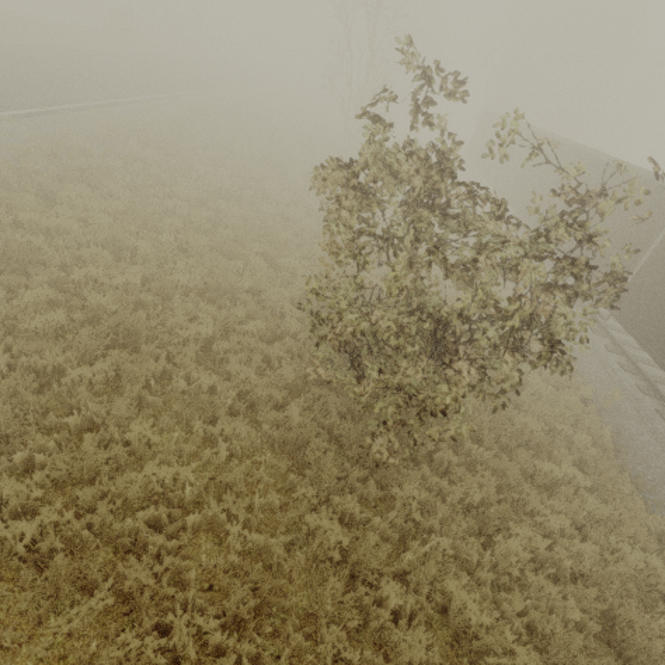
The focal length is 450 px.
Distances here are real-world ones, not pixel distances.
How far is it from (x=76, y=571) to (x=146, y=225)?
8.85 meters

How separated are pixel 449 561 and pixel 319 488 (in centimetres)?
220

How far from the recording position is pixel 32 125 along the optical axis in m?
14.9

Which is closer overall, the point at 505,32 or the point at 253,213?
the point at 253,213

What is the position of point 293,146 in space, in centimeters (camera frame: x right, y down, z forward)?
(-211, -1037, 2465)

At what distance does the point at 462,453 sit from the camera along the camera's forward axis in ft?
28.6

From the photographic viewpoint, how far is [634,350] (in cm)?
1469

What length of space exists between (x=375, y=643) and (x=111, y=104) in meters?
22.2

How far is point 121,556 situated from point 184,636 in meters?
1.42

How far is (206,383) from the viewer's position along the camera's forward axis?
764 centimetres

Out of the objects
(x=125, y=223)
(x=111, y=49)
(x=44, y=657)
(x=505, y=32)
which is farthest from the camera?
(x=505, y=32)

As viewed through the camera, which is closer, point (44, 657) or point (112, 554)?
point (44, 657)

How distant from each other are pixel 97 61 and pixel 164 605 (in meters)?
29.9

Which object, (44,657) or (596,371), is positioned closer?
(44,657)

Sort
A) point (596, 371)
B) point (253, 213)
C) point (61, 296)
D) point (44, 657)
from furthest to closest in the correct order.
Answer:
point (253, 213)
point (596, 371)
point (61, 296)
point (44, 657)

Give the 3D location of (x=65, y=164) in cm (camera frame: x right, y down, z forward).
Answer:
(-735, -465, 1248)

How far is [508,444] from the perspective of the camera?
916 centimetres

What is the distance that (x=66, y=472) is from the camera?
5.71 meters
